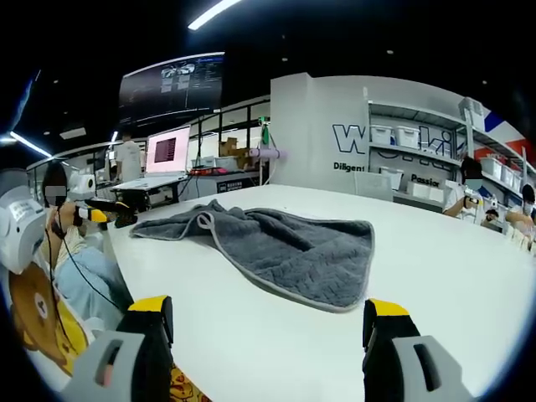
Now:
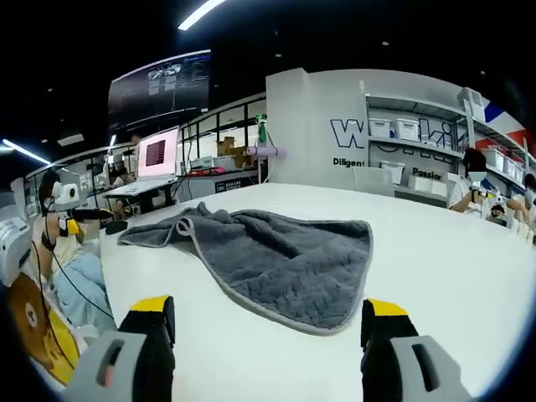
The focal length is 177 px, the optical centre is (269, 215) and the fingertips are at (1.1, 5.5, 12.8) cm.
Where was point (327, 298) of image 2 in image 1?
[340, 283]
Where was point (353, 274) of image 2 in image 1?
[359, 265]
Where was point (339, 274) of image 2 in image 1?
[347, 265]
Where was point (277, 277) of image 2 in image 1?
[297, 266]
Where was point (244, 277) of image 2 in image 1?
[266, 266]
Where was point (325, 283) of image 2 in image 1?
[336, 272]
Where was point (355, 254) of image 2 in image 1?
[360, 249]
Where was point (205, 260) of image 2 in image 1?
[225, 252]
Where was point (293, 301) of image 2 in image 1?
[311, 286]
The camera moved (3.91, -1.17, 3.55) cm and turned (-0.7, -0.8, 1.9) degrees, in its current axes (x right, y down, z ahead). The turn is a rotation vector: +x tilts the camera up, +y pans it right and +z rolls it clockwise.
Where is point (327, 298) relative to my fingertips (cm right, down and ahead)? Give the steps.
Same point in image 1: (340, 283)
Lens distortion: large, but it mostly cancels out here
Without the rotation = (340, 283) rotated by (0.7, 0.8, -1.9) degrees = (345, 278)
Disparity in y = 278 - 298 = -20 px
Pixels from centre = 278 - 215 = 63 px
Depth = (focal length · move down - pixels from centre · move ahead) / disparity = (177 · (-1.17) - 63 · 3.55) / (-20) = (-207.09 - 223.65) / (-20) = -430.74 / (-20) = 21.5 cm
Right of the camera ≈ 8.1 cm
Down from the camera ≈ 11.5 cm
From the fingertips = (right, down, depth) - fingertips = (8.1, 11.5, 21.5) - (1.1, 5.5, 12.8) = (7.0, 6.0, 8.7) cm
Between the fingers? no
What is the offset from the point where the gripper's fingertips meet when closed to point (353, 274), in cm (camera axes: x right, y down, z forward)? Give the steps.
Same point in image 1: (359, 265)
Lens distortion: large, but it mostly cancels out here
Without the rotation = (359, 265) rotated by (0.7, 0.8, -1.9) degrees = (363, 260)
Disparity in y = 260 - 274 = -14 px
Pixels from centre = 260 - 215 = 45 px
Depth = (focal length · move down - pixels from centre · move ahead) / disparity = (177 · (-1.17) - 45 · 3.55) / (-14) = (-207.09 - 159.75) / (-14) = -366.84 / (-14) = 26.2 cm
Right of the camera ≈ 14.1 cm
Down from the camera ≈ 10.0 cm
From the fingertips = (right, down, depth) - fingertips = (14.1, 10.0, 26.2) - (1.1, 5.5, 12.8) = (13.0, 4.5, 13.4) cm
Between the fingers? no
